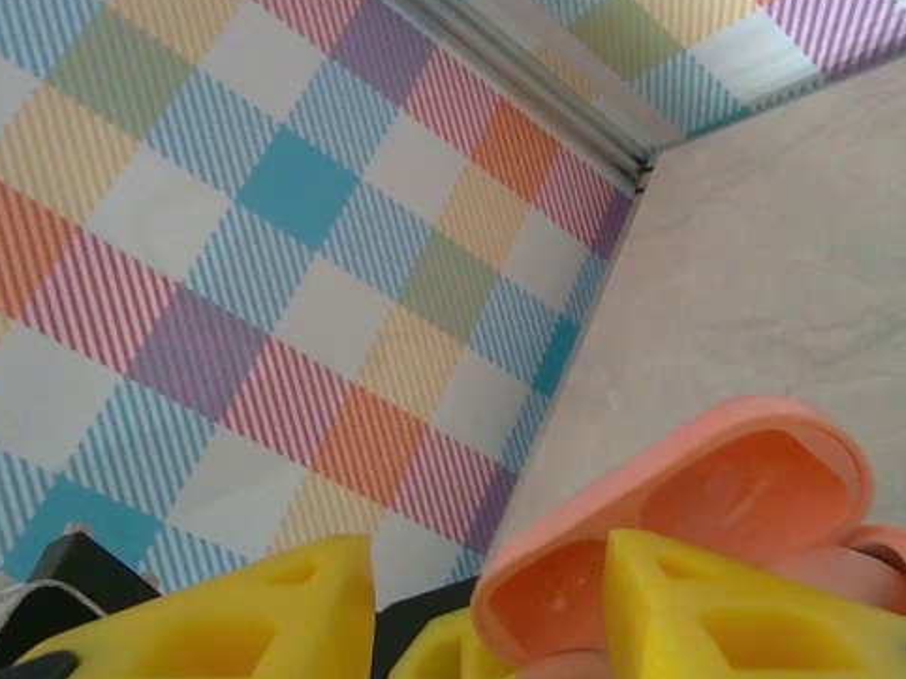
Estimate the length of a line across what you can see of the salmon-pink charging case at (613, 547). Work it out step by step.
Physical size ≈ 5.7 cm
Edges: (472, 611), (853, 440)
Apparent size = √((853 - 472)² + (611 - 440)²) = 418 px
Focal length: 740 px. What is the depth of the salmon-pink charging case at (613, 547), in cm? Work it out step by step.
Depth = focal length × physical size / apparent size = 740 × 5.7 / 418 = 10.1 cm
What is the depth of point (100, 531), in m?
0.571
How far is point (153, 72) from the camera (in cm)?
63.2
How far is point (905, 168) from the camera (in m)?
0.495
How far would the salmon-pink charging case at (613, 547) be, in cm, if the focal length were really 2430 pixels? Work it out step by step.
Depth = focal length × physical size / apparent size = 2430 × 5.7 / 418 = 33.1 cm
